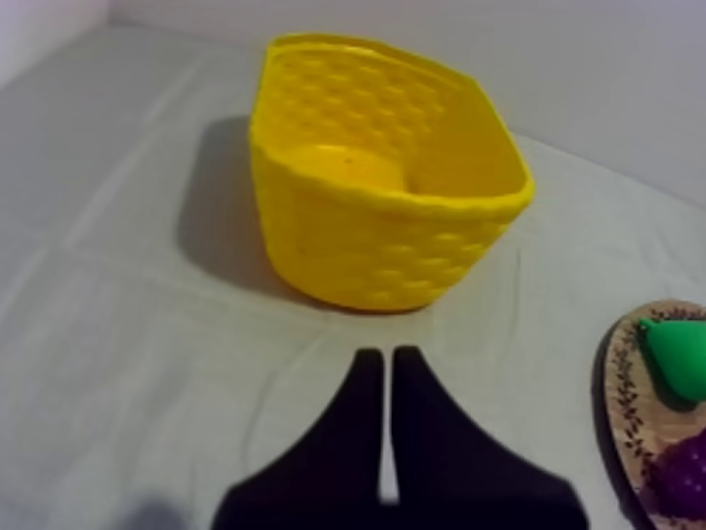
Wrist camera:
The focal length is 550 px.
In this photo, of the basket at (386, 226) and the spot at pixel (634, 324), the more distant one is the spot at pixel (634, 324).
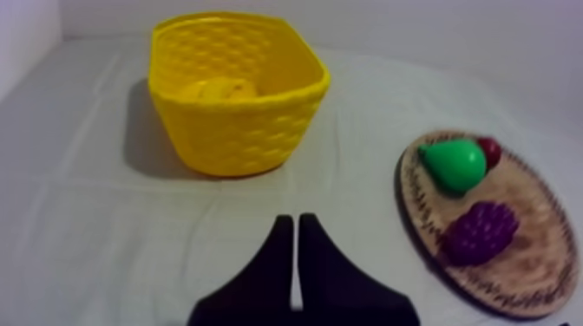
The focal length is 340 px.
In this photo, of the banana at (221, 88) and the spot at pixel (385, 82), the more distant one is the spot at pixel (385, 82).
